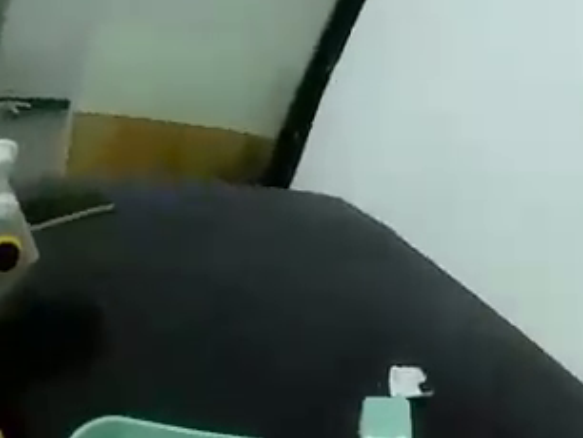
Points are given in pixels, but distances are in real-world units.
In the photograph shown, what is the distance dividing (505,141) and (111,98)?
788 mm

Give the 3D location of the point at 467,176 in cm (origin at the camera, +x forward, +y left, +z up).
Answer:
(63.0, -29.0, 8.0)

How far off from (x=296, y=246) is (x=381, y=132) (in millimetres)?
368

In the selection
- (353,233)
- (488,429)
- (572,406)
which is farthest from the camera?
(353,233)

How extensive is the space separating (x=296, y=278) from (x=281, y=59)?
65.4 cm

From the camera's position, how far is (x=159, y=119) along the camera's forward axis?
0.89m

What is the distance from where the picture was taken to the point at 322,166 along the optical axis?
951mm

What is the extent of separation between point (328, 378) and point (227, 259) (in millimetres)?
203

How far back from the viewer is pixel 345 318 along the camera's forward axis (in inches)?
16.64

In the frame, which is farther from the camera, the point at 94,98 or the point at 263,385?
the point at 94,98

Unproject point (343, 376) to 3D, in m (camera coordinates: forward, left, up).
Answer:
(0.332, -0.043, -0.137)

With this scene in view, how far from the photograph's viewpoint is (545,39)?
519mm

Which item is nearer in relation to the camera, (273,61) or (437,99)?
(437,99)

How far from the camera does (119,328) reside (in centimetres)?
30.9

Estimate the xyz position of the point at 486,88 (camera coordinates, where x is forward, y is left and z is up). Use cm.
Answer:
(60.8, -31.6, 23.8)

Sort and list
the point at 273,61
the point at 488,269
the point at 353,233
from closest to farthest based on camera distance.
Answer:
1. the point at 488,269
2. the point at 353,233
3. the point at 273,61

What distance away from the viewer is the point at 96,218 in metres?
0.47

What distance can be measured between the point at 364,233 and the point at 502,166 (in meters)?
0.27

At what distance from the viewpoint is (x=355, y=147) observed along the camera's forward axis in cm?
86.5

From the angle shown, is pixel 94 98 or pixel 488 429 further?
pixel 94 98

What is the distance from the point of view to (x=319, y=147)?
96.9 centimetres

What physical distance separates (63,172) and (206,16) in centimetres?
45.8

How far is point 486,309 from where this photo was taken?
21.93 inches
